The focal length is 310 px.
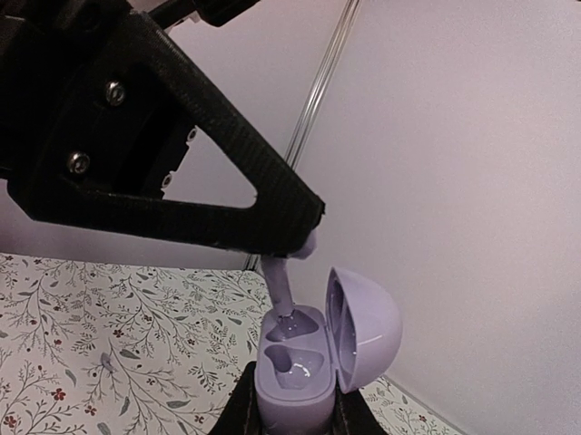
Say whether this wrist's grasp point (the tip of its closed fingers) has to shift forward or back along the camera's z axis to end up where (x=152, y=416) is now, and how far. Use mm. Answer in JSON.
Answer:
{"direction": "forward", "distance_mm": 210}

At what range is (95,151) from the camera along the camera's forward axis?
0.229 ft

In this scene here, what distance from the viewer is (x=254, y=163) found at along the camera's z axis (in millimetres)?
73

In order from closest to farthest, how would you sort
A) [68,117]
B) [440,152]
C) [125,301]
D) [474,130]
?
[68,117], [125,301], [474,130], [440,152]

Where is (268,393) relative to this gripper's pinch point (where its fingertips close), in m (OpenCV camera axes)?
(-0.007, -0.010, -0.029)

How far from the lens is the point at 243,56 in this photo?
26.93 inches

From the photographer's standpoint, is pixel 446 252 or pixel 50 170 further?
pixel 446 252

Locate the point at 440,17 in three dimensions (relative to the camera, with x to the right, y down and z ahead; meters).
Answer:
(0.376, -0.498, 0.604)

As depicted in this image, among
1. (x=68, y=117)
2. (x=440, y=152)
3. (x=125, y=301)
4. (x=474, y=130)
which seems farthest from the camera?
(x=440, y=152)

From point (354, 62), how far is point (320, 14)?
0.180 m

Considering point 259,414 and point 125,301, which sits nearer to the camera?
point 259,414

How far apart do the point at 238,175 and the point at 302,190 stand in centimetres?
76.1

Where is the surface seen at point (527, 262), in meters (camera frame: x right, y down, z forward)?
(0.428, 0.084, 0.442)

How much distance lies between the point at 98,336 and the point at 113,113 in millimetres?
456

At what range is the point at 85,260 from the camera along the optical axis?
1.975ft

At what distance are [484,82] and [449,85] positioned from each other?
82 millimetres

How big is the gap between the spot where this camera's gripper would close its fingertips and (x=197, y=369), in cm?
40.6

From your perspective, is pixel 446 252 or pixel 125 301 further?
pixel 446 252

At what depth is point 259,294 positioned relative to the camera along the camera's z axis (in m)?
0.768

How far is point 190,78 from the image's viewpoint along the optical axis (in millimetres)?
70

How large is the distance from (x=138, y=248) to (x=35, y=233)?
25.7 cm

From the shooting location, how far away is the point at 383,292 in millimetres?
82

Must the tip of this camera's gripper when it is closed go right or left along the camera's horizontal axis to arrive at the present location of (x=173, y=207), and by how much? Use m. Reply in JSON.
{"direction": "left", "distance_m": 0.030}

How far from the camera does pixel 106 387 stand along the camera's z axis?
0.309m

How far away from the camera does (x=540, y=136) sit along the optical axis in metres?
0.444

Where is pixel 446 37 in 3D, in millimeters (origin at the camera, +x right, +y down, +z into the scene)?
(373, -429, 595)

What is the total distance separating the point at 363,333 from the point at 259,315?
2.065 feet
